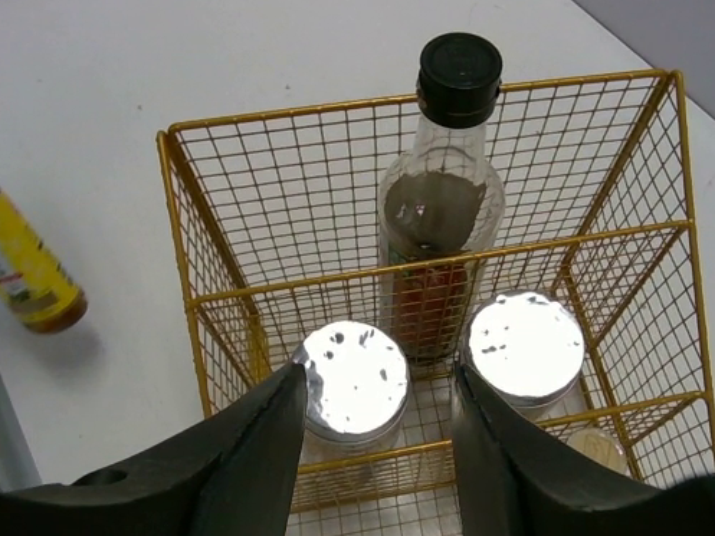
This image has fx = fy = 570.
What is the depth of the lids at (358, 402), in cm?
27.0
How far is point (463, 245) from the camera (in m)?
0.279
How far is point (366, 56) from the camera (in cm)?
61.2
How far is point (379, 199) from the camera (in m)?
0.286
